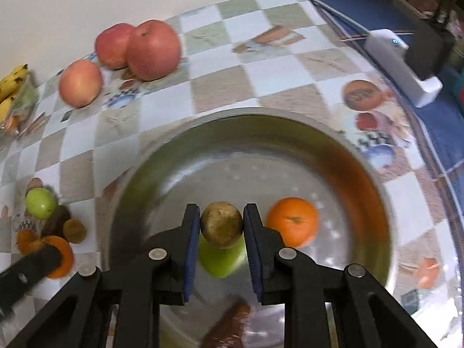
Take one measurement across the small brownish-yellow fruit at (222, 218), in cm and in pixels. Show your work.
True size ~ 2.5 cm
Edges: (222, 201), (222, 248)
Size in pixels = 248 - 201 = 47 px
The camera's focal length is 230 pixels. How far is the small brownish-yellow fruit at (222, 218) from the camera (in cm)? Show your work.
Depth = focal length * true size / size in pixels = 230 * 2.5 / 47 = 12.2 cm
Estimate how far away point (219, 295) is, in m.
0.158
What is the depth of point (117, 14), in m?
0.328
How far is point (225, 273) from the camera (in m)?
0.148
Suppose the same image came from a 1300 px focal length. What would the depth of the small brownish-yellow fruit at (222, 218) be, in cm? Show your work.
Depth = focal length * true size / size in pixels = 1300 * 2.5 / 47 = 69.1 cm
